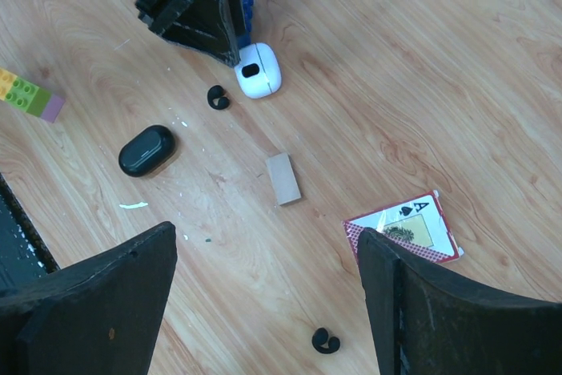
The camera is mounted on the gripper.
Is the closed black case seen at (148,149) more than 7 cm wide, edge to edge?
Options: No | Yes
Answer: No
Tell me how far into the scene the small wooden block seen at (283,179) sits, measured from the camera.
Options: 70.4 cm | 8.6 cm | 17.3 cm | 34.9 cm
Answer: 34.9 cm
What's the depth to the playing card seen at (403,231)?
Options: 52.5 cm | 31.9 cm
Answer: 31.9 cm
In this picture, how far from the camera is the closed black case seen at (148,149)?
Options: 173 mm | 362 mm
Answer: 362 mm
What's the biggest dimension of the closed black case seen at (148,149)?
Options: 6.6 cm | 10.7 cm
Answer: 6.6 cm
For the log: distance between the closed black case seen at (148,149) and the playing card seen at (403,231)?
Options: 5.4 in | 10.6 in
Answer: 10.6 in
